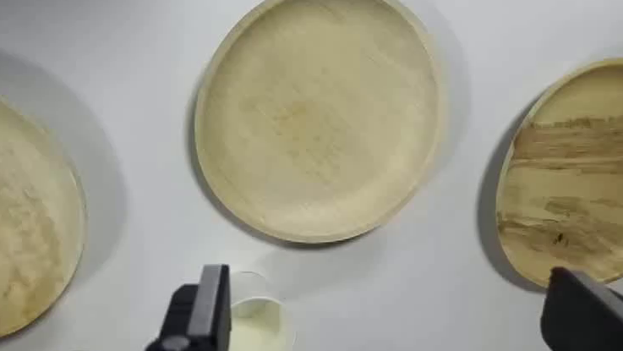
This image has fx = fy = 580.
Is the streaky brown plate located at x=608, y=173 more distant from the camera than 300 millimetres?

yes

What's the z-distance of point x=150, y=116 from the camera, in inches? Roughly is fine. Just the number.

21

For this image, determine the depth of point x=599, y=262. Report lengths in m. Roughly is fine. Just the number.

0.69

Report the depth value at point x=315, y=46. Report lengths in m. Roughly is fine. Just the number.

0.55

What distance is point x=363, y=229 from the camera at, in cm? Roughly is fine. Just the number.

59

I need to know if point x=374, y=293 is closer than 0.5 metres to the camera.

no

